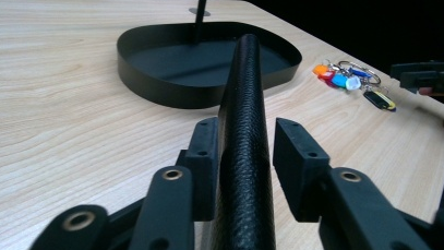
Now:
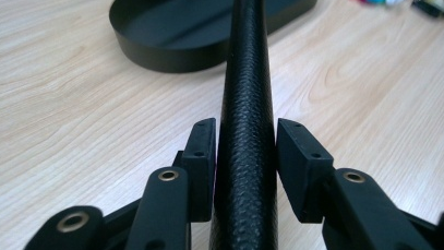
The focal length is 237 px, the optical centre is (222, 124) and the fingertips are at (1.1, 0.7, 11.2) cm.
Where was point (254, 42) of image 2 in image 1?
[255, 82]
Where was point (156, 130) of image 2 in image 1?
[143, 153]
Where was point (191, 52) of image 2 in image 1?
[187, 90]
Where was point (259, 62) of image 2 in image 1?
[258, 98]
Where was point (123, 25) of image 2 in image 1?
[125, 55]
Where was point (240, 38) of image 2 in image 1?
[242, 78]
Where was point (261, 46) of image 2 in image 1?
[259, 87]
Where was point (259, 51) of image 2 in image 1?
[258, 90]
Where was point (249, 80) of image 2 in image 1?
[250, 108]
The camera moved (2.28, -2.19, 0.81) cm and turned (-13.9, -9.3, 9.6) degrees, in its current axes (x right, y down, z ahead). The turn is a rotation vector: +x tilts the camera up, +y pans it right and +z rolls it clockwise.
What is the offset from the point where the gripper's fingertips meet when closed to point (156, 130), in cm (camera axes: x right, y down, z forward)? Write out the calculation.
Match in image 1: (143, 153)
Lens distortion: small
With the camera's turn undone = (143, 153) rotated by (13.9, 9.3, -9.6) degrees = (185, 104)
Disparity in x = 185 - 156 = 29 px
Pixels from centre = 185 - 222 = -37 px
Depth = (focal length × move right - pixels from centre × move ahead) / disparity = (237 × 2.28 - (-37) × 0.81) / 29 = (540.36 - (-29.97)) / 29 = 570.33 / 29 = 19.7 cm
Right of the camera = (x - centre x) × depth / focal length = (156 - 222) × 19.7 / 237 = -5.5 cm
Down from the camera = (y - centre y) × depth / focal length = (130 - 124) × 19.7 / 237 = 0.5 cm
Offset = (right, down, depth) - fingertips = (-5.5, 0.5, 19.7) - (1.1, 0.7, 11.2) = (-6.6, -0.2, 8.5) cm
If I closed now, would that point be between the fingertips? no
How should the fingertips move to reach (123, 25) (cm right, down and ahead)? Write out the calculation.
Match in image 1: (125, 55)
Lens distortion: small
With the camera's turn undone = (125, 55) rotated by (13.9, 9.3, -9.6) degrees = (145, 8)
Disparity in x = 145 - 123 = 22 px
Pixels from centre = 145 - 222 = -77 px
Depth = (focal length × move right - pixels from centre × move ahead) / disparity = (237 × 2.28 - (-77) × 0.81) / 22 = (540.36 - (-62.37)) / 22 = 602.73 / 22 = 27.4 cm
Right of the camera = (x - centre x) × depth / focal length = (123 - 222) × 27.4 / 237 = -11.4 cm
Down from the camera = (y - centre y) × depth / focal length = (25 - 124) × 27.4 / 237 = -11.4 cm
Offset = (right, down, depth) - fingertips = (-11.4, -11.4, 27.4) - (1.1, 0.7, 11.2) = (-12.5, -12.1, 16.2) cm
If I closed now, would that point be between the fingertips? no
